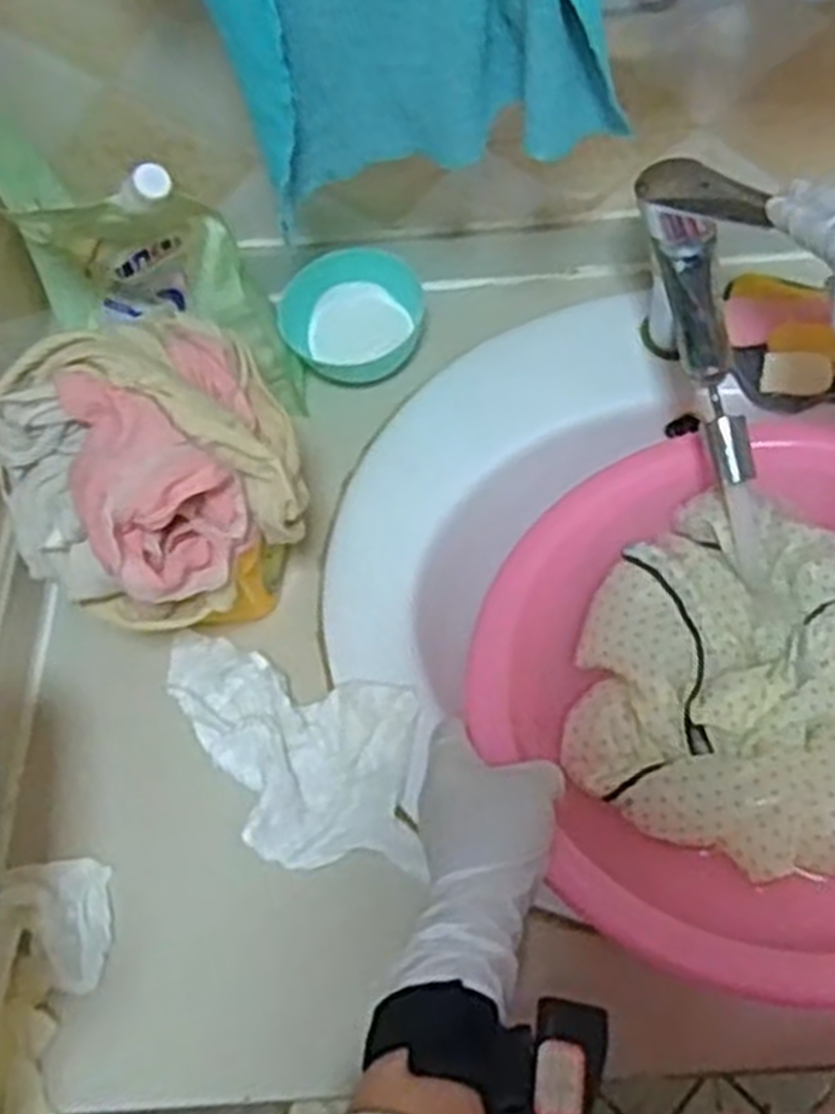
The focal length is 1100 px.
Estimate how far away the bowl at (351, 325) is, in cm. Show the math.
Endpoints: (276, 316), (425, 316)
Real size: about 11.0 cm
Size in pixels = 425 - 276 = 149 px
Distance = focal length * real size / size in pixels = 1100 * 11.0 / 149 = 81.2 cm
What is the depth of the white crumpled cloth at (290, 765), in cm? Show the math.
Endpoints: (169, 696), (416, 696)
Real size: about 14.6 cm
Size in pixels = 416 - 169 = 247 px
Distance = focal length * real size / size in pixels = 1100 * 14.6 / 247 = 65.0 cm
